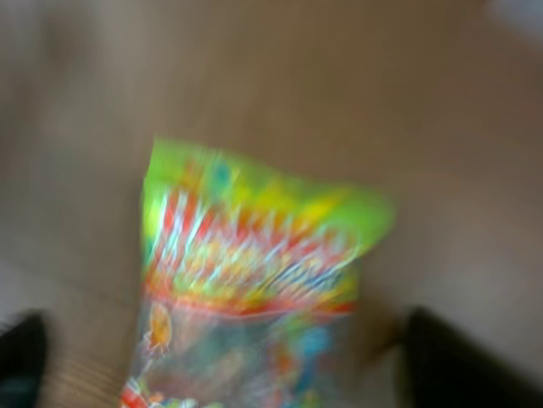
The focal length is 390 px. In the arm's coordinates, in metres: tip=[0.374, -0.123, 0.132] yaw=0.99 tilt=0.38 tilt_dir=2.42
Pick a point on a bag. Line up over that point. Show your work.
Bag: at (255, 234)
Going straight down, the gripper lands at: (214, 233)
Error right in the image ≈ 0.023 m
Error up in the image ≈ 0.000 m
Image right, in the arm's axes = (cos(yaw), sin(yaw)) = (cos(0.99), sin(0.99)) = (0.549, 0.836)
Image up, in the arm's axes = (-sin(yaw), cos(yaw)) = (-0.836, 0.549)
Move = error right · image right + error up · image up = 0.023 · (0.549, 0.836) + 0.000 · (-0.836, 0.549) = (0.013, 0.019) m
New position = tip + move = (0.374, -0.123) + (0.013, 0.019) = (0.387, -0.104) m
Length of the move = √(0.013² + 0.019²) = 0.023 m
Lined up before the move (within 0.02 m)? 0.023 ≥ 0.02, so no
